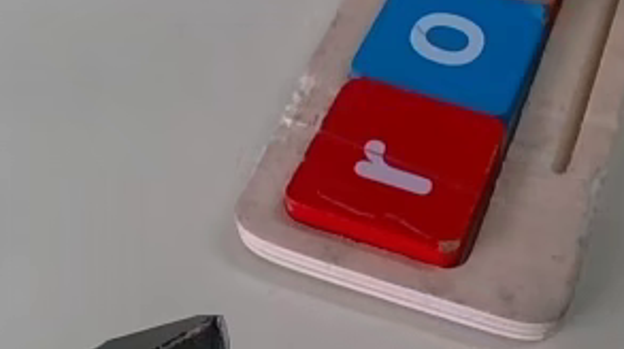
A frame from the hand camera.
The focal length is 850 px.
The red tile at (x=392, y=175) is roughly 0.03 metres across.
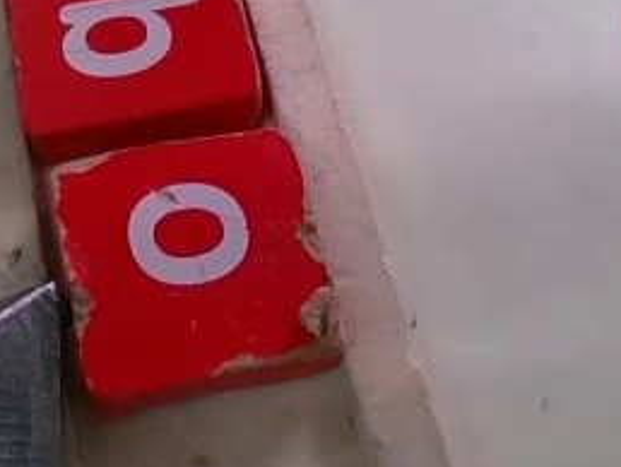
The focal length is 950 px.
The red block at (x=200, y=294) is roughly 0.03 metres across.
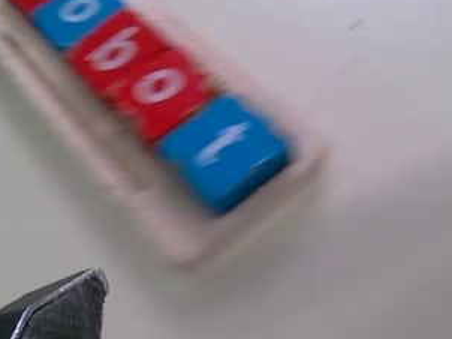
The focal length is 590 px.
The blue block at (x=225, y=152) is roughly 0.03 metres across.
